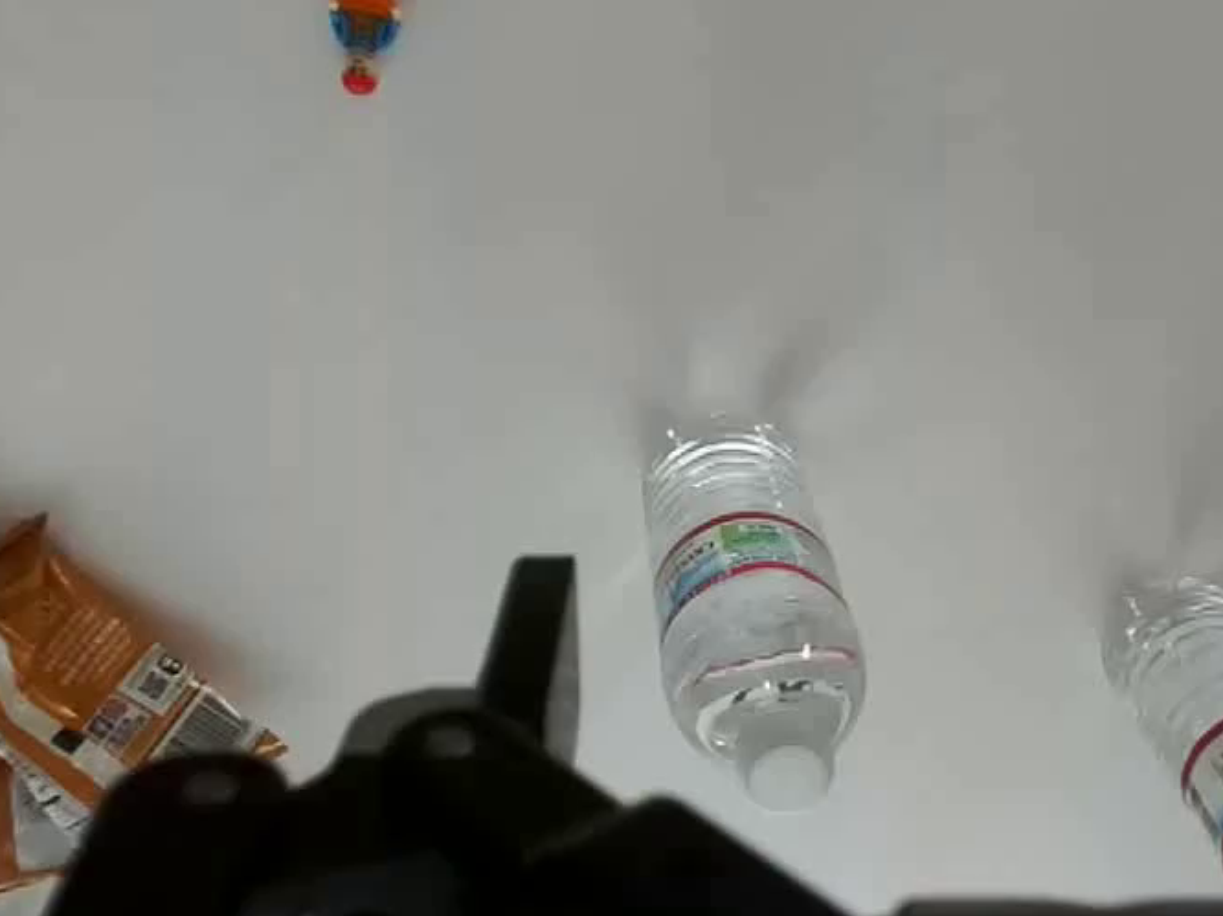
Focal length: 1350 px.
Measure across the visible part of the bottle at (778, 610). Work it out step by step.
Real span ≈ 6.2 cm
Opposite edges: (660, 623), (845, 604)
Span in pixels = √((845 - 660)² + (623 - 604)²) = 186 px
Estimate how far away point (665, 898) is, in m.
0.089
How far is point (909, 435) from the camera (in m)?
0.546
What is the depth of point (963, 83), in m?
0.488
